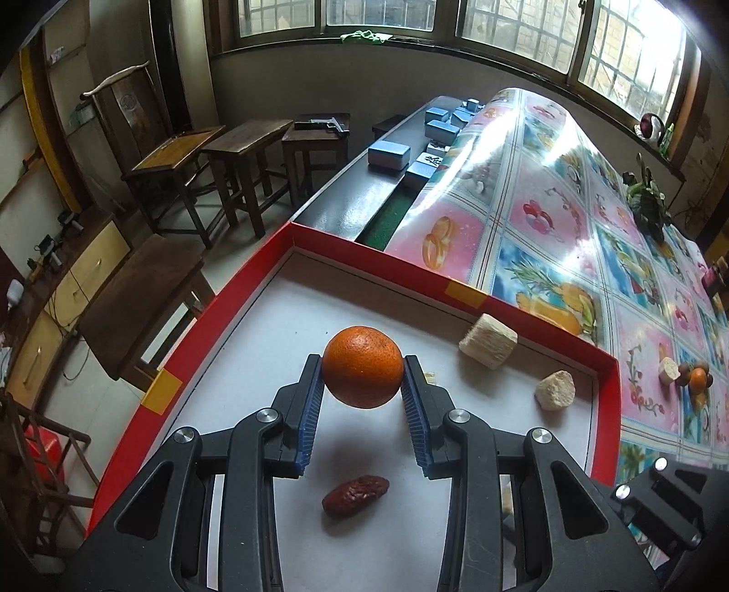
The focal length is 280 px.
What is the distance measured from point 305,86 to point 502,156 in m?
1.344

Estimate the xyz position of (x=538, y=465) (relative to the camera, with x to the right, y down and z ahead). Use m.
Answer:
(0.047, 0.044, 0.053)

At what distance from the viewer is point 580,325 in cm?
18.7

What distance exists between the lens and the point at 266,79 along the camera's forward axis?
3.702 feet

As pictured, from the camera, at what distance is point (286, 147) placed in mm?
973

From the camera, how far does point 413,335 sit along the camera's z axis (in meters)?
0.167

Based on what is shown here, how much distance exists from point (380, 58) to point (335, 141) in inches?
20.46

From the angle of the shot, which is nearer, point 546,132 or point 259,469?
point 259,469

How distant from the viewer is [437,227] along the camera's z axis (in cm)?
21.8

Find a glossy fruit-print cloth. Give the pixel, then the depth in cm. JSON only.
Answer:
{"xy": [570, 205], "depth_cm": 26.8}

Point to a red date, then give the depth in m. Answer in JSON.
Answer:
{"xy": [356, 495], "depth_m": 0.100}

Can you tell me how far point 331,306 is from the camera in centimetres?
17.5

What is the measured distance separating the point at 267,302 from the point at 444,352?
0.376 ft

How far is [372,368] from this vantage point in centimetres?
10.2

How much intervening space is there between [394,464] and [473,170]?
26.6cm

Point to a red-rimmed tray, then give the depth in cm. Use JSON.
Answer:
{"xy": [365, 253], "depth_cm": 17.5}

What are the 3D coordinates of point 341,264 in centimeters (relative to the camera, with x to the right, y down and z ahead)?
(-1.3, -2.3, 18.9)

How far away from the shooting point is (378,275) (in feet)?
0.599

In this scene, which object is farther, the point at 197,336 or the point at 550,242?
the point at 550,242
